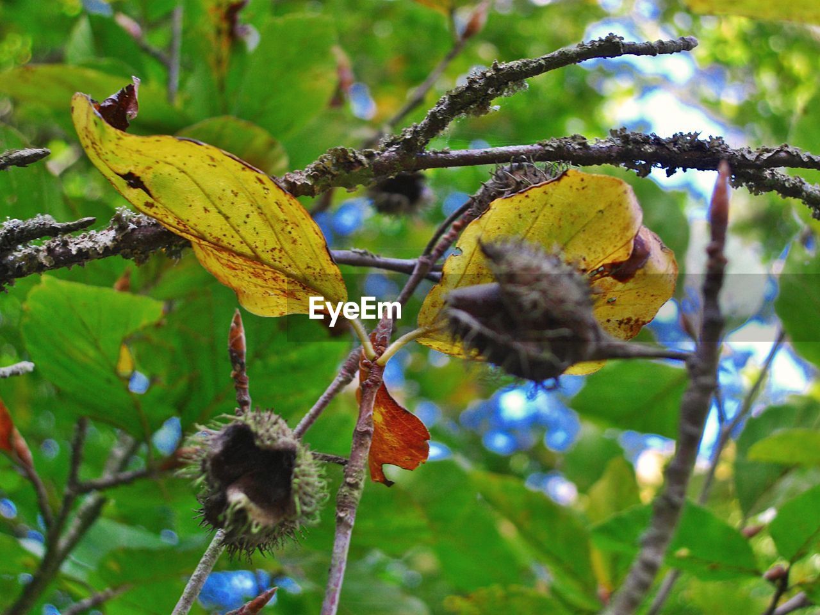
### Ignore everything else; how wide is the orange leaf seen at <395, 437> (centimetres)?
1.0 cm

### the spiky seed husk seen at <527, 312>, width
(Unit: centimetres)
1.9 cm

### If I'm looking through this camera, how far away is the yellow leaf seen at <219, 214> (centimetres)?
20.5 cm

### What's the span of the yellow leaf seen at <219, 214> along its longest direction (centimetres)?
5.8 cm

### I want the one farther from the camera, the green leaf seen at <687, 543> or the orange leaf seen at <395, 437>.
the green leaf

